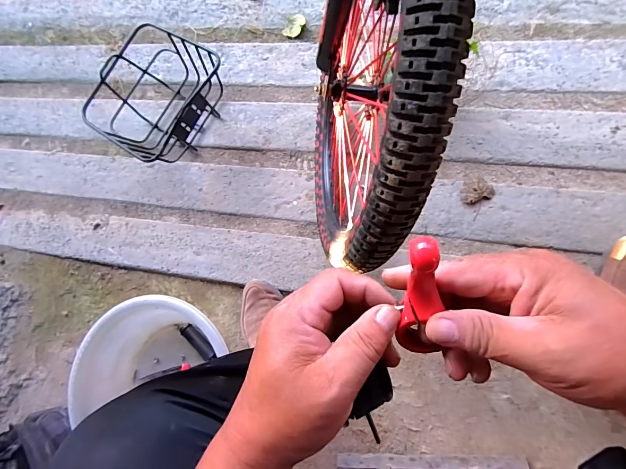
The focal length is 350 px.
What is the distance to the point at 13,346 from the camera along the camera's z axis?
860 millimetres

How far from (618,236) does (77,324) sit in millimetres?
1139

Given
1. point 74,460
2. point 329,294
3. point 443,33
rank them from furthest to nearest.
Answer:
point 74,460
point 443,33
point 329,294

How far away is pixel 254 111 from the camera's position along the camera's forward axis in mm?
780

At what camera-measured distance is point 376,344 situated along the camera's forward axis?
0.207m

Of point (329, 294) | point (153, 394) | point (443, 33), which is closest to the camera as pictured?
point (329, 294)

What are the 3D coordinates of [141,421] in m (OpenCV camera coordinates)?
(-0.139, 0.151, 0.283)

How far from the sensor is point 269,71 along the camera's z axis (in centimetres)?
79.3

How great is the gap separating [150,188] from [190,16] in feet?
1.395

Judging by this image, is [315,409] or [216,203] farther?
[216,203]

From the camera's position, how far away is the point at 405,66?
0.262 m

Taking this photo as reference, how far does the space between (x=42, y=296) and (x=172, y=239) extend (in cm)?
37.9

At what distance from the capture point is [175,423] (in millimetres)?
299

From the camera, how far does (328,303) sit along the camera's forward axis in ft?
0.719

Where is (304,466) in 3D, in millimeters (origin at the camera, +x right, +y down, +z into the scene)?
(-16, 458, 691)

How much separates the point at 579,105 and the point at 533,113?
8.0 centimetres

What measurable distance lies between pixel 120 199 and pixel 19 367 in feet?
1.626

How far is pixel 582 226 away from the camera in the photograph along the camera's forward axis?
24.22 inches

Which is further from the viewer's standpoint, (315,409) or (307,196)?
(307,196)

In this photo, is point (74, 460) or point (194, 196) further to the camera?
point (194, 196)

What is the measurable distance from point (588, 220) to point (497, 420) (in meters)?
0.393

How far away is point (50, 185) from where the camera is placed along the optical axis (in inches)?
34.04

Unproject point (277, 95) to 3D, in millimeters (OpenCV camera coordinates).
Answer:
(-80, -312, 782)
